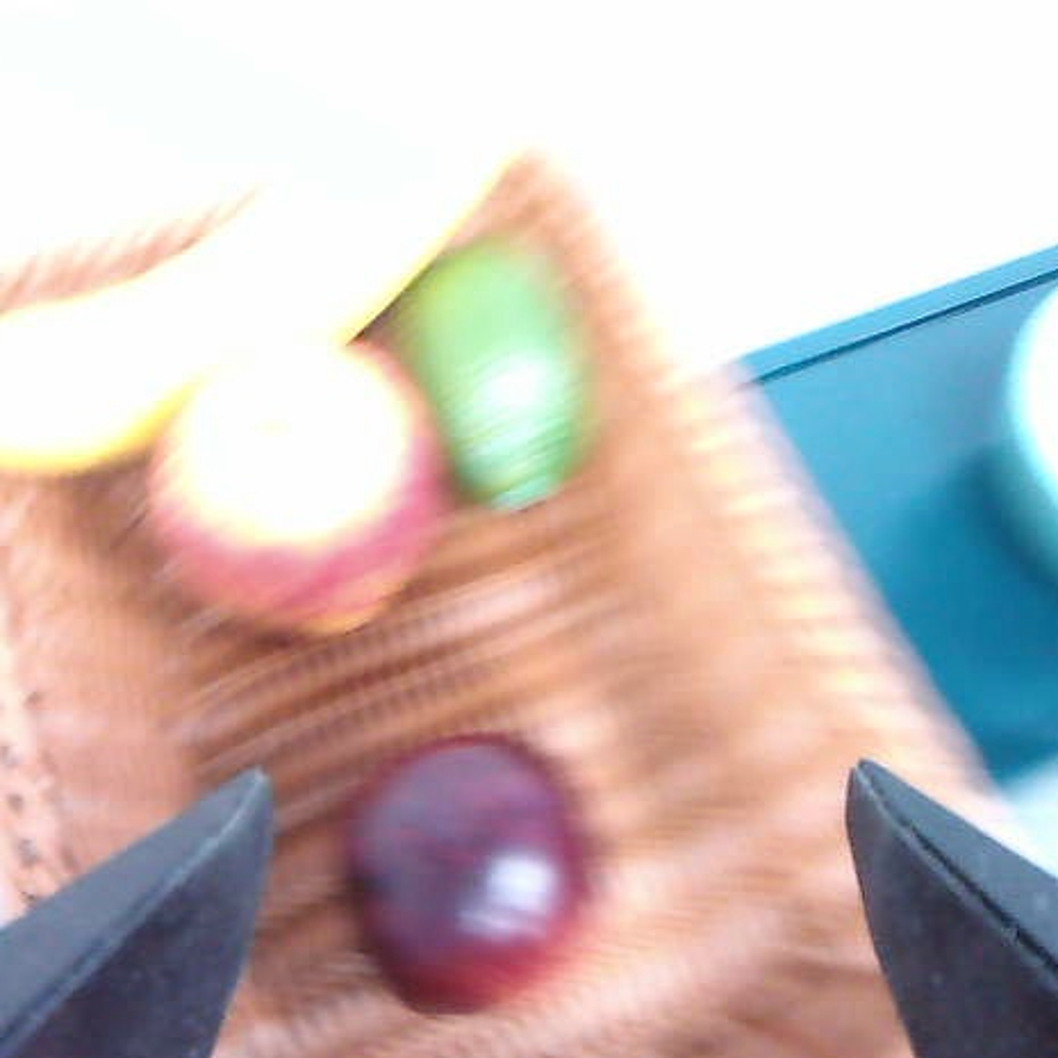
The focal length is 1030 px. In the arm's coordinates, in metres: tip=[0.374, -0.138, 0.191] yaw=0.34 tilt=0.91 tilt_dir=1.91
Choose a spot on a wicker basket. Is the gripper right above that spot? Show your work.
Wicker basket: pixel (674, 626)
Going straight down, the gripper lands at: (572, 1005)
Offset right in the picture ≈ 0.031 m
Offset up in the picture ≈ 0.096 m
Picture right, in the arm's axes = (cos(yaw), sin(yaw)) = (cos(0.34), sin(0.34)) = (0.943, 0.333)
Picture up, in the arm's axes = (-sin(yaw), cos(yaw)) = (-0.333, 0.943)
Move = offset right · picture right + offset up · picture up = 0.031 · (0.943, 0.333) + 0.096 · (-0.333, 0.943) = (-0.003, 0.101) m
New position = tip + move = (0.374, -0.138) + (-0.003, 0.101) = (0.371, -0.037) m
Length of the move = √((-0.003)² + 0.101²) = 0.101 m
Lined up (within 0.02 m)? 0.101 ≥ 0.02, so no
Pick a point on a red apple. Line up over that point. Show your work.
Red apple: pixel (301, 488)
Going straight down, the gripper lands at: (572, 1005)
Offset right in the picture ≈ -0.064 m
Offset up in the picture ≈ 0.104 m
Picture right, in the arm's axes = (cos(yaw), sin(yaw)) = (cos(0.34), sin(0.34)) = (0.943, 0.333)
Picture up, in the arm's axes = (-sin(yaw), cos(yaw)) = (-0.333, 0.943)
Move = offset right · picture right + offset up · picture up = -0.064 · (0.943, 0.333) + 0.104 · (-0.333, 0.943) = (-0.095, 0.077) m
New position = tip + move = (0.374, -0.138) + (-0.095, 0.077) = (0.279, -0.061) m
Length of the move = √((-0.095)² + 0.077²) = 0.122 m
Lined up already (within 0.02 m)? 0.122 ≥ 0.02, so no
